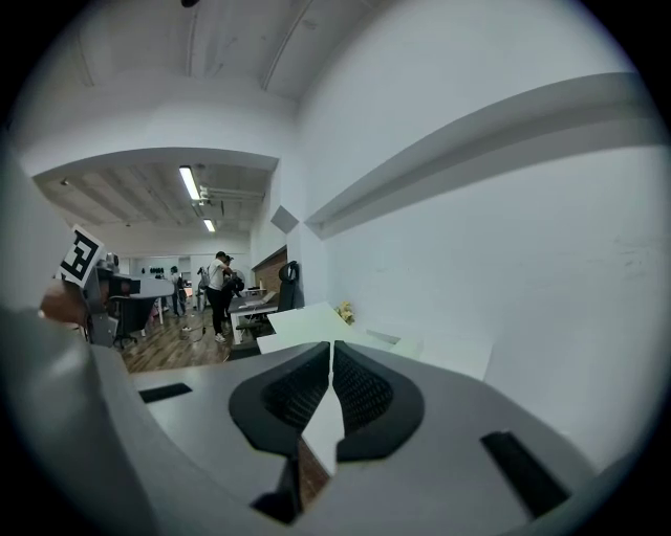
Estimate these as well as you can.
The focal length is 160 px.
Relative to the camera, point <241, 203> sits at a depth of 3.68 meters.
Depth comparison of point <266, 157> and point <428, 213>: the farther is point <266, 157>.
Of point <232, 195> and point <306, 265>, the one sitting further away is point <232, 195>.
